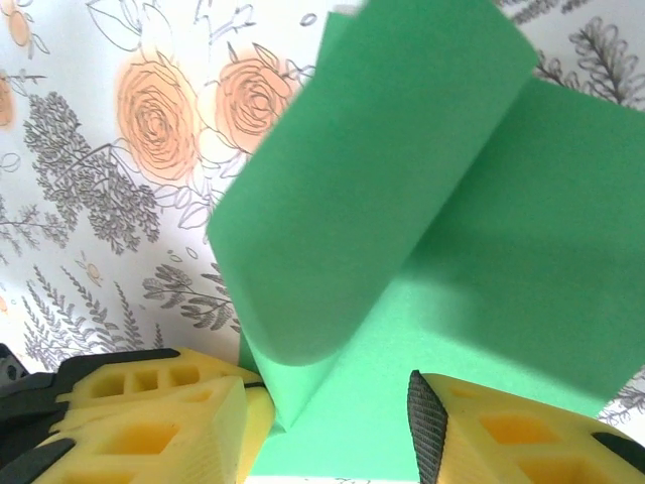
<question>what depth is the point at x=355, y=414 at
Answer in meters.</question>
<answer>0.131 metres</answer>
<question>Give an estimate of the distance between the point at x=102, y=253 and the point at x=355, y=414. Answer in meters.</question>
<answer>0.130 metres</answer>
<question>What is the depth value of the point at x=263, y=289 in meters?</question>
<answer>0.084 metres</answer>
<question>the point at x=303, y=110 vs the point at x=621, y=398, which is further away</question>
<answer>The point at x=621, y=398</answer>
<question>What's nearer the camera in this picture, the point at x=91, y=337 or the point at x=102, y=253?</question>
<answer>The point at x=102, y=253</answer>
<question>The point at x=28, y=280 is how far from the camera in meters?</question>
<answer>0.222 metres</answer>
